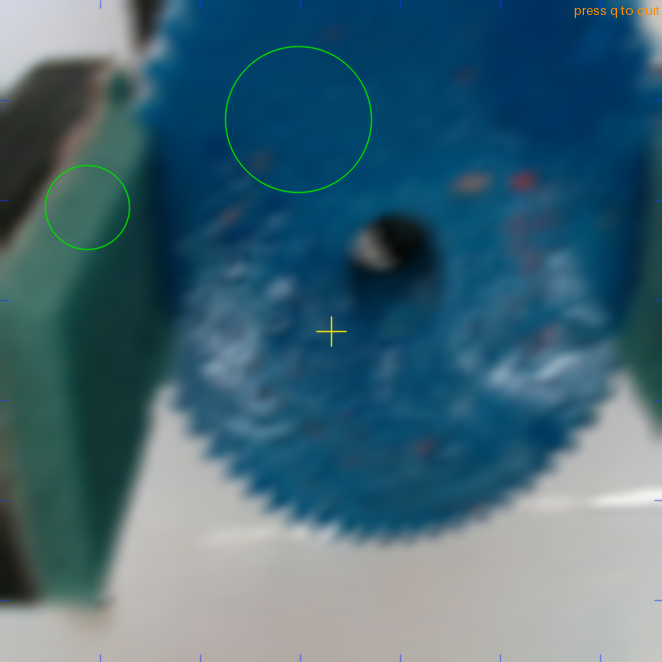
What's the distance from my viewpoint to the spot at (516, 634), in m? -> 0.396
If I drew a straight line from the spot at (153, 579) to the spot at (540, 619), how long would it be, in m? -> 0.276
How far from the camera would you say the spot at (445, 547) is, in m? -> 0.379
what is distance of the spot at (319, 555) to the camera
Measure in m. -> 0.374
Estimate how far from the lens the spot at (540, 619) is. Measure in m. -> 0.394
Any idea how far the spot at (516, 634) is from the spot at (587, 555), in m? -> 0.078
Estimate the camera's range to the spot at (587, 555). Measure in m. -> 0.386
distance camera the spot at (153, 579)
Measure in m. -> 0.377
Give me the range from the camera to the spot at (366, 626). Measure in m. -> 0.390
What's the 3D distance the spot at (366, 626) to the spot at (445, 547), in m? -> 0.082
